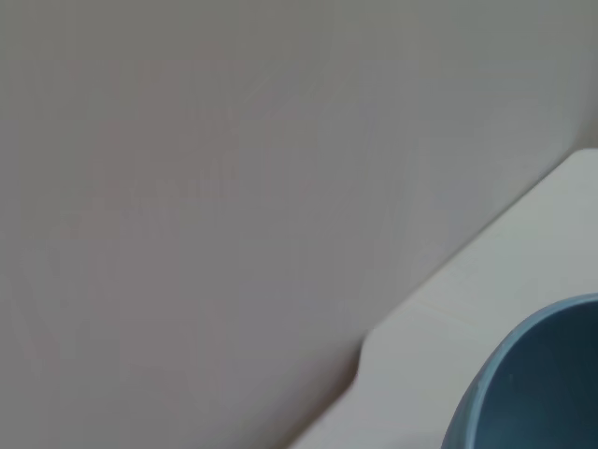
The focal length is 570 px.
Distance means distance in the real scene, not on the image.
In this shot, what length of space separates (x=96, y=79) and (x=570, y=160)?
546mm

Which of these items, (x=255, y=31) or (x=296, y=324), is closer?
(x=255, y=31)

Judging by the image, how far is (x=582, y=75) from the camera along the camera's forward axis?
1.840 ft

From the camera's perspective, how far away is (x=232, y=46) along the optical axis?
255 millimetres

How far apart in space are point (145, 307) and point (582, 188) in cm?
47.4

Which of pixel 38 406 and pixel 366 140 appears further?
pixel 366 140

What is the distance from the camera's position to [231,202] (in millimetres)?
289

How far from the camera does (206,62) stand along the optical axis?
248 millimetres

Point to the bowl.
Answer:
(533,383)

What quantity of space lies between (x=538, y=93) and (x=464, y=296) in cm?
19.1

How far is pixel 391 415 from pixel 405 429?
1.4 centimetres

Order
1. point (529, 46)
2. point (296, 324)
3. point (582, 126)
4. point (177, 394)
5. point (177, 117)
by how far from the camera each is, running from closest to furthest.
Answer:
point (177, 117)
point (177, 394)
point (296, 324)
point (529, 46)
point (582, 126)

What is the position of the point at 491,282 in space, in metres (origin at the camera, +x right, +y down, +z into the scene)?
(0.166, 0.047, 0.480)

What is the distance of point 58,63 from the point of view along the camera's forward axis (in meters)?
0.206

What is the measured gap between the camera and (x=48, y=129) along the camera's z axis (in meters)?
0.212

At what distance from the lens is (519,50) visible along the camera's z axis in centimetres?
44.9

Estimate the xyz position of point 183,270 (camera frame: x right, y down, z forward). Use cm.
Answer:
(-5.4, 2.2, 28.3)

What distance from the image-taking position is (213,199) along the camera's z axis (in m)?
0.280
